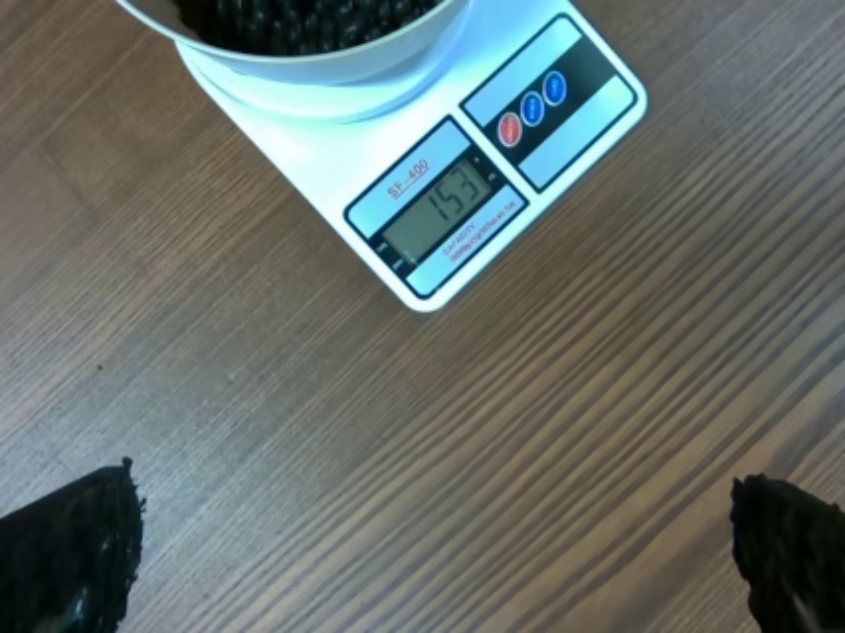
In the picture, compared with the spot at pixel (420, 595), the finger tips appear higher.
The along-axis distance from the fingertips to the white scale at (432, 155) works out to 21.7 cm.
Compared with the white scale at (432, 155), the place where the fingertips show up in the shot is lower.
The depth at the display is 29.4 cm.
